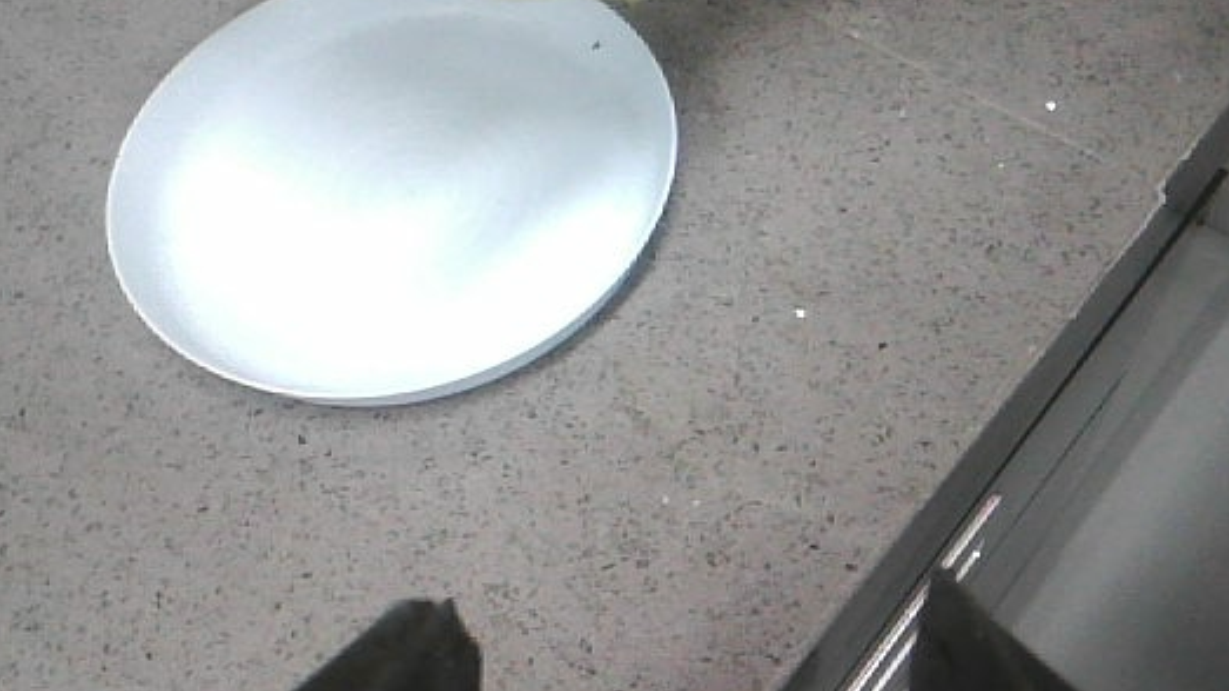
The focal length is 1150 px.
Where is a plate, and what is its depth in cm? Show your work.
Position in the image: (381, 193)
Edges: (115, 161), (659, 222)
Size in the image = √((659 - 115)² + (222 - 161)²) = 547 px
Real size ≈ 18.2 cm
Depth = focal length · real size / size in the image = 1150 · 18.2 / 547 = 38.3 cm
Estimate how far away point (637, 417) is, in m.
0.34
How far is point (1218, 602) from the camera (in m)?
1.17
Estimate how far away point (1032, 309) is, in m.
0.35
